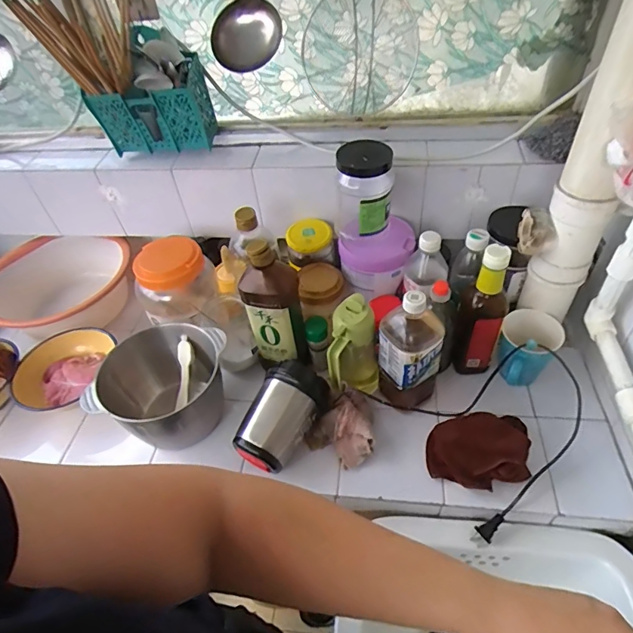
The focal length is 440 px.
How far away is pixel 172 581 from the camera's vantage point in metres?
0.283

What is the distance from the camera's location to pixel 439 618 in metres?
0.292

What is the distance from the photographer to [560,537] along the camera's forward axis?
1.984 feet

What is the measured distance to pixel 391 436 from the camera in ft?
2.267

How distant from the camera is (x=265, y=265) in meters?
0.631

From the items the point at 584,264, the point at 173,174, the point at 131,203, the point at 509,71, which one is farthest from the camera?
the point at 131,203

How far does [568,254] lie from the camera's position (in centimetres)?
62.7

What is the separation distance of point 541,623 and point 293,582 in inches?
6.28

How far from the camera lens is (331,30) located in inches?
26.85

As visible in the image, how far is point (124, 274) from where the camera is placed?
87.8 centimetres

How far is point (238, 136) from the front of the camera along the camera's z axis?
2.641ft

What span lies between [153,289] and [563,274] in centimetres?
64.9

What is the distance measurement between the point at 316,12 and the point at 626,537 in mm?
873

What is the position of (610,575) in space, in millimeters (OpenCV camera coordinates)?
(379, 335, 568)

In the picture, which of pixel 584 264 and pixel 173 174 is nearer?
pixel 584 264

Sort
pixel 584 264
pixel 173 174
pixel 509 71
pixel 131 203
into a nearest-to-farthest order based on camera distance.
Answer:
pixel 584 264 → pixel 509 71 → pixel 173 174 → pixel 131 203

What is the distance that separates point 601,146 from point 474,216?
0.870 ft

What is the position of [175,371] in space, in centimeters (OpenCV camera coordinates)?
(-25.6, 9.9, 80.1)

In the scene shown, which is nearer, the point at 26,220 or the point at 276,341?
the point at 276,341

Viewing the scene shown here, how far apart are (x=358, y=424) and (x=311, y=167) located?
0.481m

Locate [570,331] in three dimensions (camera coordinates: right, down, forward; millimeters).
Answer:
(461, 28, 800)

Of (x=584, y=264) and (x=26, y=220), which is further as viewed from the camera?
(x=26, y=220)

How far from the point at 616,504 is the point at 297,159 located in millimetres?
736
